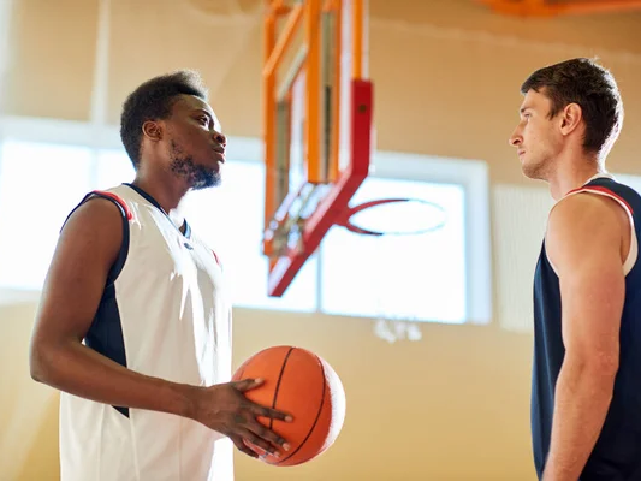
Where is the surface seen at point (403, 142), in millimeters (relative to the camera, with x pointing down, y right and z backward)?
(-592, 501, -5917)

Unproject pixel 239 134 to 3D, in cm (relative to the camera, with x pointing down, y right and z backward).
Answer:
(-62, -47, -566)

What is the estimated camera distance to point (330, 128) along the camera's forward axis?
3.59 m

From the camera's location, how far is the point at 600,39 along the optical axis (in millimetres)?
6489

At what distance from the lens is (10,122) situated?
5385 mm

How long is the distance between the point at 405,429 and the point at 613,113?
342cm

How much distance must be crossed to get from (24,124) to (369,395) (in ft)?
8.00

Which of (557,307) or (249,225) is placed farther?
(249,225)

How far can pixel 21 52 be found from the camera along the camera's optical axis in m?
5.49

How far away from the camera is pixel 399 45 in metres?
6.13

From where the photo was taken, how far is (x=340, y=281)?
5.58 metres

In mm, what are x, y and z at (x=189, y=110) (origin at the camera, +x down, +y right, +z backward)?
(-386, -388, -2892)

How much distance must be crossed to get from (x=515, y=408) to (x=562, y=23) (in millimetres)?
2592

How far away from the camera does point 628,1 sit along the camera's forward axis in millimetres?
6241

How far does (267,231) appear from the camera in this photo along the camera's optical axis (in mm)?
4251

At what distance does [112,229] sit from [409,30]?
13.7 feet

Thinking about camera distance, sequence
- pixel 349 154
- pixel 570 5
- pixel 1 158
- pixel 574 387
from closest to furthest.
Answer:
pixel 574 387 < pixel 349 154 < pixel 1 158 < pixel 570 5

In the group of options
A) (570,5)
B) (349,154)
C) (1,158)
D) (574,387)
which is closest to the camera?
(574,387)

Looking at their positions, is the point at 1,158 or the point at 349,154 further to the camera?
the point at 1,158

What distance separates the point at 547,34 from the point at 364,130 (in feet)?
11.6

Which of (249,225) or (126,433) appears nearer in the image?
(126,433)

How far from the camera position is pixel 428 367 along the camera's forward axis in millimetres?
5559

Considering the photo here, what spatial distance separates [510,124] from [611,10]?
1.07 metres
